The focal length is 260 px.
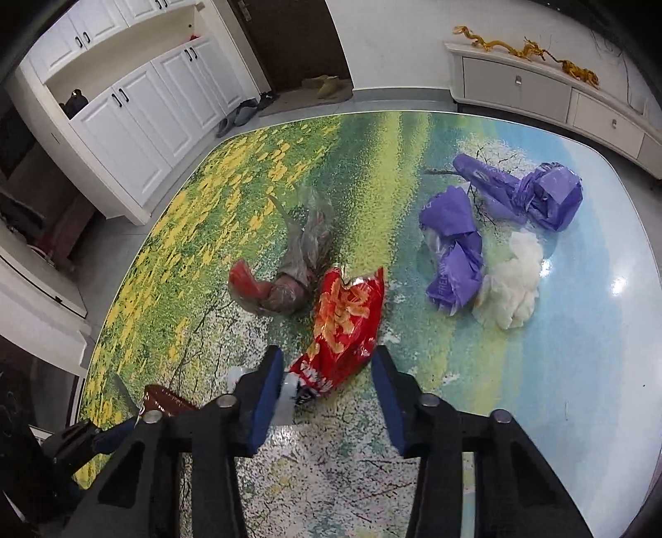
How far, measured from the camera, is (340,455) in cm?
10.9

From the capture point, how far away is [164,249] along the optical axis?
0.807 feet

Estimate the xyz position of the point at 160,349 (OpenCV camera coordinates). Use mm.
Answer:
(-140, 51, 177)

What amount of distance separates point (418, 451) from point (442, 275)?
0.08 meters

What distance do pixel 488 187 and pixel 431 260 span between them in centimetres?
6.5

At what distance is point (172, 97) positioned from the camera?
1.17 m

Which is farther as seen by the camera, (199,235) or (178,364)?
(199,235)

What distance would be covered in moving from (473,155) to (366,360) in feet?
0.65

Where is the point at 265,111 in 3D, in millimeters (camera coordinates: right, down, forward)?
(-496, -1438, 1667)

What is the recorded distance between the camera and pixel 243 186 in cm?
24.9

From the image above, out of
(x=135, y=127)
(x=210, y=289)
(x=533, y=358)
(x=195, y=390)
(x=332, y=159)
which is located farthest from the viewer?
(x=135, y=127)

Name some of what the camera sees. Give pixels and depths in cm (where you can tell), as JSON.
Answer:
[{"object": "white crumpled wad", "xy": [513, 286], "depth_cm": 10.2}, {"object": "red snack bag", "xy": [346, 323], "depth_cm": 12.7}, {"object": "low white cabinet", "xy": [538, 87]}, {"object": "red scrap", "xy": [290, 269], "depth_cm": 15.2}]

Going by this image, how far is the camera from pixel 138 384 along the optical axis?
16.7 centimetres

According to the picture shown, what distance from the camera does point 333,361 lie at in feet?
0.39

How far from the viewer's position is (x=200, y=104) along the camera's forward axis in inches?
55.62

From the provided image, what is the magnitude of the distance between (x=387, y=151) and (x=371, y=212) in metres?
0.08

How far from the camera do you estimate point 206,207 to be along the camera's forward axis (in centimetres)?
25.4

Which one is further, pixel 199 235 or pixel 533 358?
pixel 199 235
